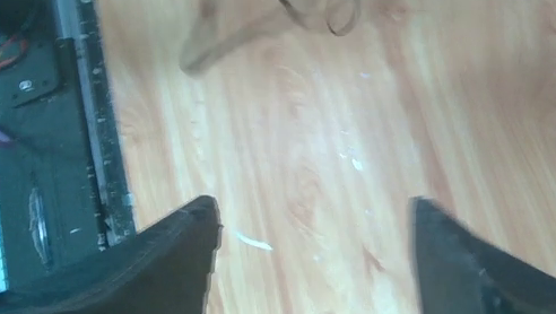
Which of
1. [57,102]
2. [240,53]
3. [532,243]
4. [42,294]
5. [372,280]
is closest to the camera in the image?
[42,294]

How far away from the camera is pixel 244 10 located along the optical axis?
42.7 centimetres

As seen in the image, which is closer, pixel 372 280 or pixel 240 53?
pixel 372 280

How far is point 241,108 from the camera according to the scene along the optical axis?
16.51 inches

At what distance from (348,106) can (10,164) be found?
0.352m

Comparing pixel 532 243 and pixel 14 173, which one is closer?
pixel 532 243

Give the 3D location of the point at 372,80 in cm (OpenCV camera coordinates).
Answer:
(7.5, -6.0, 37.3)

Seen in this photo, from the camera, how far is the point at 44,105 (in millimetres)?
505

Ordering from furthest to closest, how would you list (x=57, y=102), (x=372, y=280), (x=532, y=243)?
1. (x=57, y=102)
2. (x=372, y=280)
3. (x=532, y=243)

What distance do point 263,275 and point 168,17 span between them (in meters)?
0.250

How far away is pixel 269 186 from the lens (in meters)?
0.402

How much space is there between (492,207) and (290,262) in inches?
6.28

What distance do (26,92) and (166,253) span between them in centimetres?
47.4

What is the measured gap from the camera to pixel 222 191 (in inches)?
16.52

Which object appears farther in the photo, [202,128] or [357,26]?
[202,128]

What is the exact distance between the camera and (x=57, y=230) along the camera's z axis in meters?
0.484

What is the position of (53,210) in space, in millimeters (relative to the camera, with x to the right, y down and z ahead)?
(-212, 51, 488)

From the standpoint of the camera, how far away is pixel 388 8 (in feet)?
1.226

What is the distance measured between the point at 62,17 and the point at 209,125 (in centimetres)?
21.3

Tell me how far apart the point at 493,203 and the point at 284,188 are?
16.1 centimetres

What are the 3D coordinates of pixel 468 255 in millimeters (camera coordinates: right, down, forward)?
(37, 19, 91)

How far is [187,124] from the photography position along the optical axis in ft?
1.445

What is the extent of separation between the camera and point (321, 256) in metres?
0.377
